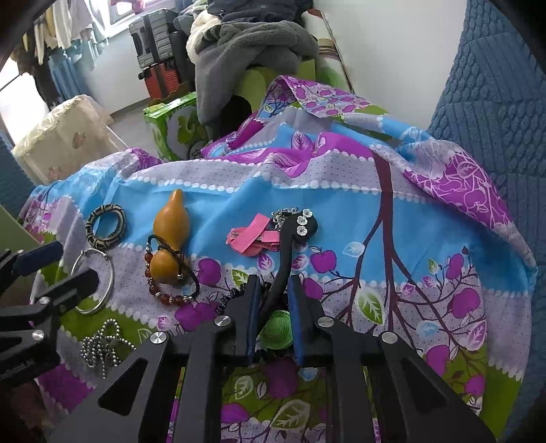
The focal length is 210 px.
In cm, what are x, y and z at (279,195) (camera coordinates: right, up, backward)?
(0.7, 2.6, -16.6)

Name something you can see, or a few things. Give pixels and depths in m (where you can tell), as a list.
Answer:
- black hair clip [286, 252]: 0.137 m
- black coiled hair tie [226, 300]
- pink ribbon clip [253, 239]: 0.145 m

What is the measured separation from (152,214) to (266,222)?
0.356ft

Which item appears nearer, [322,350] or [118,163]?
[322,350]

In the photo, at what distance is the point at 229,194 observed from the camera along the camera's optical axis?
18.2 cm

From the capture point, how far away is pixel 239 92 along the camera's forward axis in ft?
1.290

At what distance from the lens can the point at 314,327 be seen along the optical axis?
74 millimetres

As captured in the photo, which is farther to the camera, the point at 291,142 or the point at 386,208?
the point at 291,142

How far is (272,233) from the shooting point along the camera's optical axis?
0.485ft

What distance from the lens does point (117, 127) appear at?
1.385 meters

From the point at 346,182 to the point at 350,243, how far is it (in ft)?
0.166

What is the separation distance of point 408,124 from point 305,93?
241mm

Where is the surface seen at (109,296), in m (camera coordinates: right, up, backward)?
(-0.133, -0.057, -0.127)

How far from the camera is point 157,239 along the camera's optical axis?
5.26 inches

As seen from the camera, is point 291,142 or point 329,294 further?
point 291,142

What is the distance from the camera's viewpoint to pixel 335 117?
27.3 cm

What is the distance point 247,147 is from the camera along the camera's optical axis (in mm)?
351

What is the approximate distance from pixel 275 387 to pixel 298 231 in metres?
0.105
